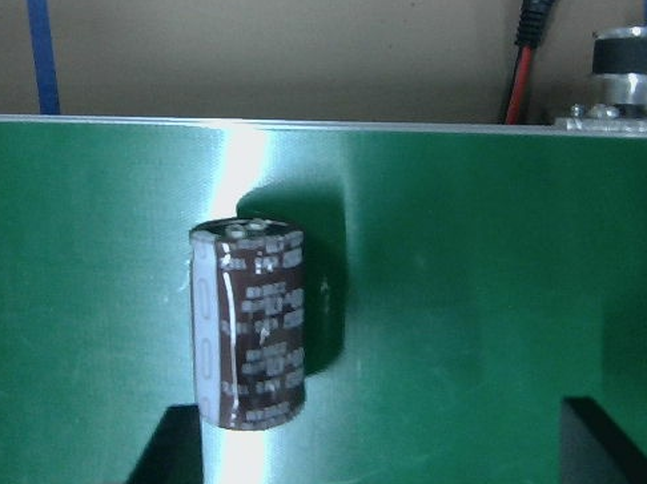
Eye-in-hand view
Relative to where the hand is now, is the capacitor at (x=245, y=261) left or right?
left
